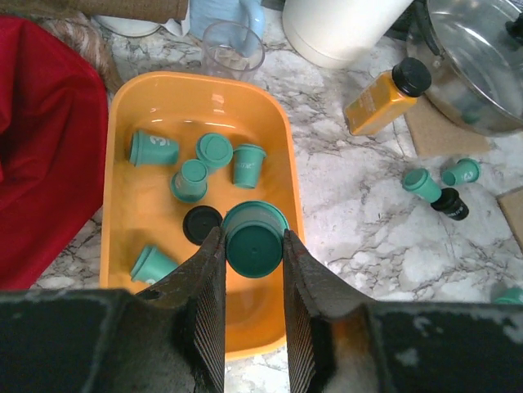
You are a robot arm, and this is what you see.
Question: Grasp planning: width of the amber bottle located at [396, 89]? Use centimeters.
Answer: roughly 5.2 centimeters

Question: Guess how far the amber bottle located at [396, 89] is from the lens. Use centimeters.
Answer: roughly 35.0 centimeters

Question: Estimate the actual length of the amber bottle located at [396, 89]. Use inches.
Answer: roughly 4.4 inches

